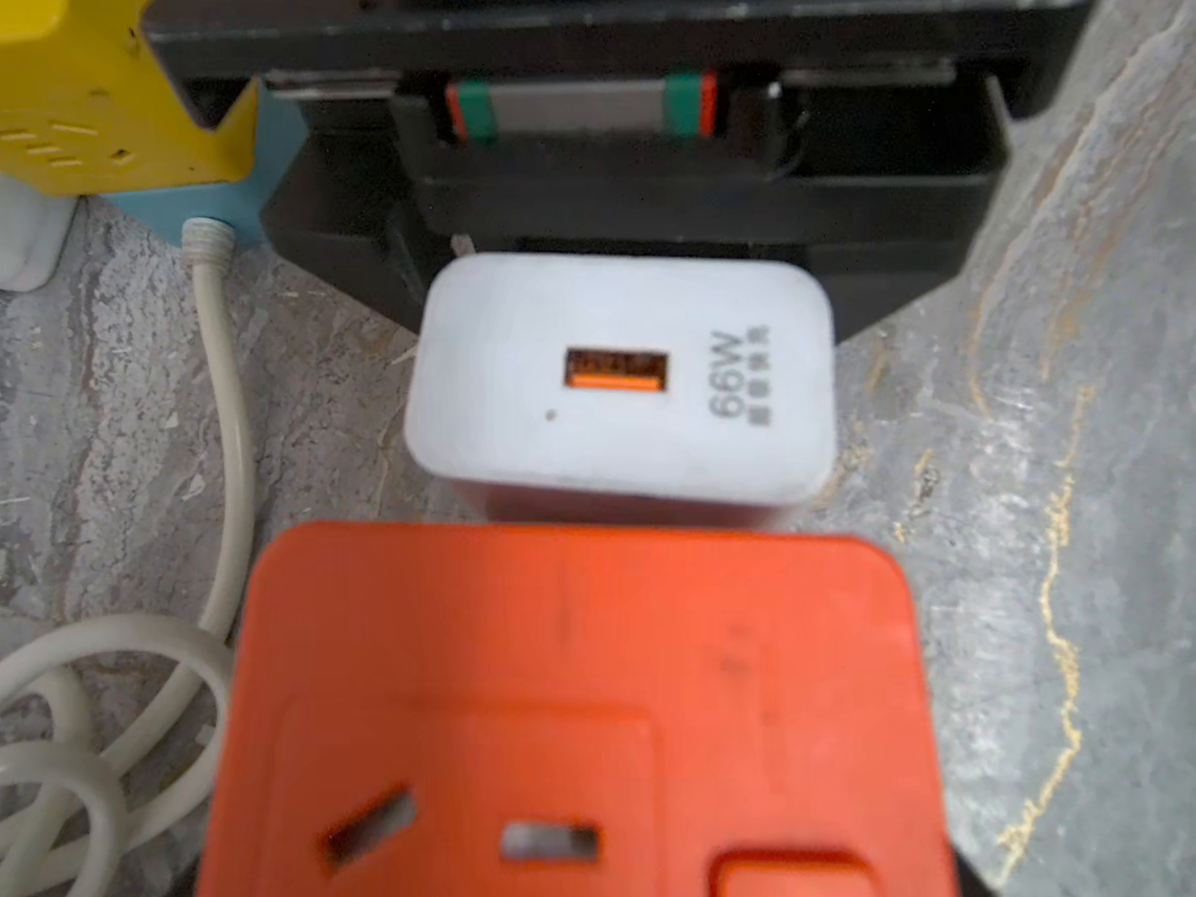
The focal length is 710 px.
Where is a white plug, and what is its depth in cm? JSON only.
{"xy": [618, 378], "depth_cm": 7.8}
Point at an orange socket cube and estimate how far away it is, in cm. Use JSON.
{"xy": [574, 684], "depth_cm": 5.9}
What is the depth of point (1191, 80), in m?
0.18
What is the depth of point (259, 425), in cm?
19.0
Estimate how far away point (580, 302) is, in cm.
8.1
